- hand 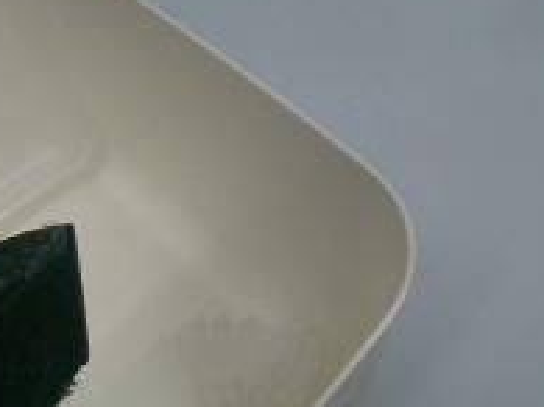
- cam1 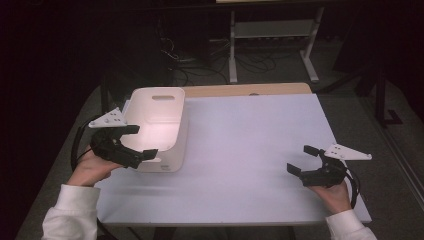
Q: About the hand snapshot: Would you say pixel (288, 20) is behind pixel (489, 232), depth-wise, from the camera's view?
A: yes
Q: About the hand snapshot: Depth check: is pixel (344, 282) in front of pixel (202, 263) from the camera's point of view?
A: yes
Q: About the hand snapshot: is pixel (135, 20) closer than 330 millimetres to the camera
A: yes
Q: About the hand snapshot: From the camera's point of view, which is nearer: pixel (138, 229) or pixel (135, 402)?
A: Pixel (135, 402) is closer.
